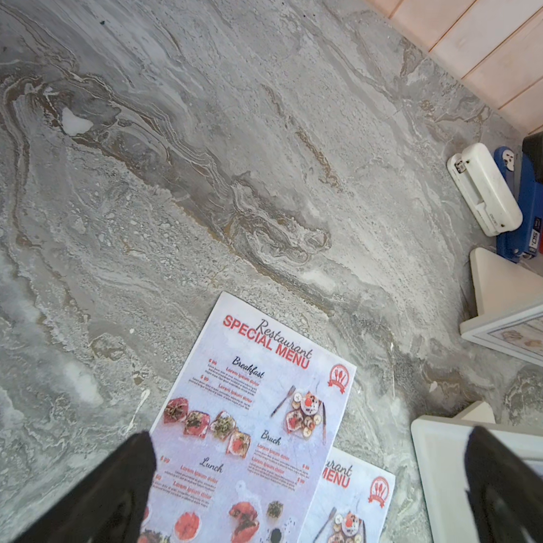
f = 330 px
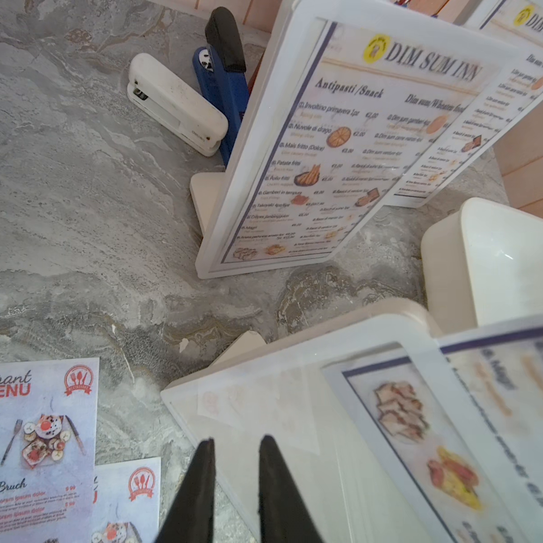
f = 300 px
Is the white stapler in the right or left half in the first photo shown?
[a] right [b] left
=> a
